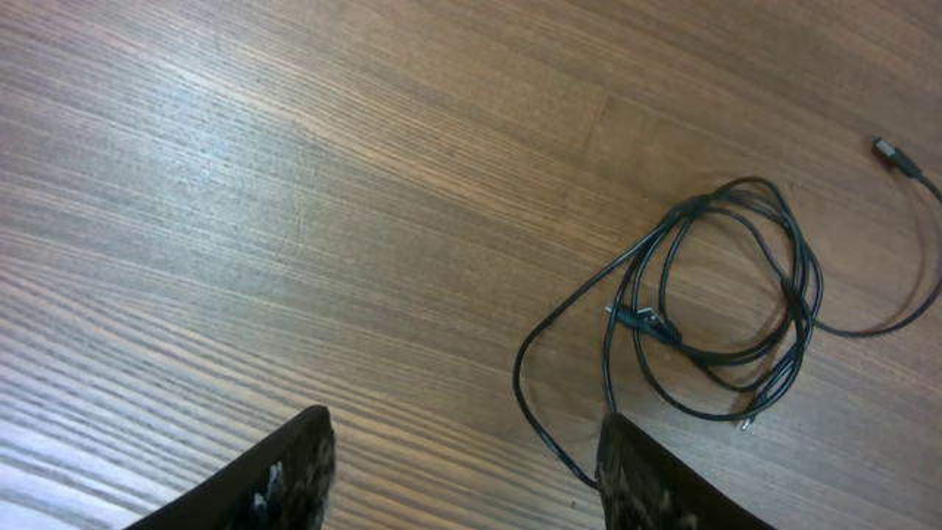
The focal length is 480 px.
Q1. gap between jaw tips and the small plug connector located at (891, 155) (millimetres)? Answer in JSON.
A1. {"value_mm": 392}

